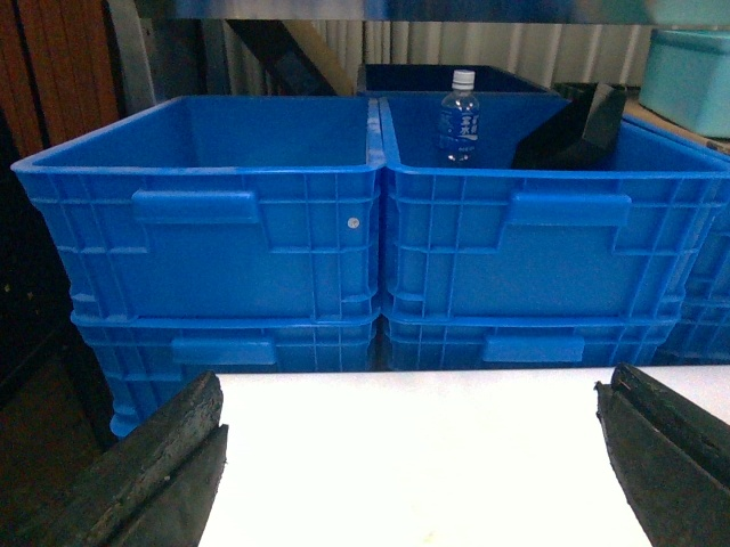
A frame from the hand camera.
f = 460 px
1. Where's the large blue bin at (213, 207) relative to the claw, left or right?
Left.
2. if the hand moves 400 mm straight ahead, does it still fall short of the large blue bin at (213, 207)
No.
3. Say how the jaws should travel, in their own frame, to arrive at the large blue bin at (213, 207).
Left by 142 mm; down by 70 mm; forward by 288 mm.
